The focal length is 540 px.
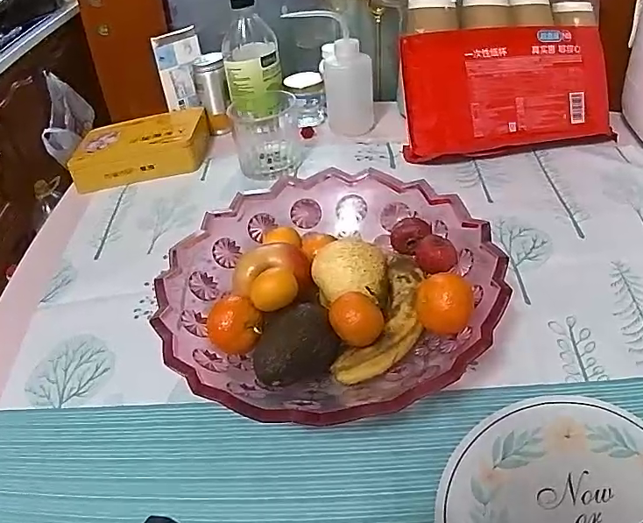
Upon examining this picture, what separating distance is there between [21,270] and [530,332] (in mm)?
580

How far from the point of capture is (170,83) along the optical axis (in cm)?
75.0

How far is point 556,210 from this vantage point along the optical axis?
55.8 centimetres

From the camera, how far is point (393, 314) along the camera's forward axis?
41.3cm

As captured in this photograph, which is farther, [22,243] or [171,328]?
[22,243]

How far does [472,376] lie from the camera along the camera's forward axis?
1.342 feet

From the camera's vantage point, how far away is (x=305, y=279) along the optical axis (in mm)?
429

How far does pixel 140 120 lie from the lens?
73.2cm

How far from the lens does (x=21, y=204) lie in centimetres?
160.4

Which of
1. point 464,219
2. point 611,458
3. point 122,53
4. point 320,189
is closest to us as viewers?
point 611,458

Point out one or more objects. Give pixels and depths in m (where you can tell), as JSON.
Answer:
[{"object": "apple", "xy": [265, 263], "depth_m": 0.431}, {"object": "pale pear", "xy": [350, 270], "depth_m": 0.409}, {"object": "red cup pack", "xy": [504, 95], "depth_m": 0.597}, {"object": "yellow tin", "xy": [140, 149], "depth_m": 0.670}, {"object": "avocado", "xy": [293, 344], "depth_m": 0.379}, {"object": "pink glass fruit bowl", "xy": [195, 270]}]

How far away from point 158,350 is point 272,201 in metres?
0.174

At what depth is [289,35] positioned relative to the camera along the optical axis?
0.741 m

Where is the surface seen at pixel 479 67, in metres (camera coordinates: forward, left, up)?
(0.581, -0.173, 0.233)

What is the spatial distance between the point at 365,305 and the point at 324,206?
16.3 cm

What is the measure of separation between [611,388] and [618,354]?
0.130 feet

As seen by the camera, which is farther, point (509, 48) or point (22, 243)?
point (22, 243)

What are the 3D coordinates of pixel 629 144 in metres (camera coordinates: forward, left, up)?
(0.666, -0.424, 0.187)
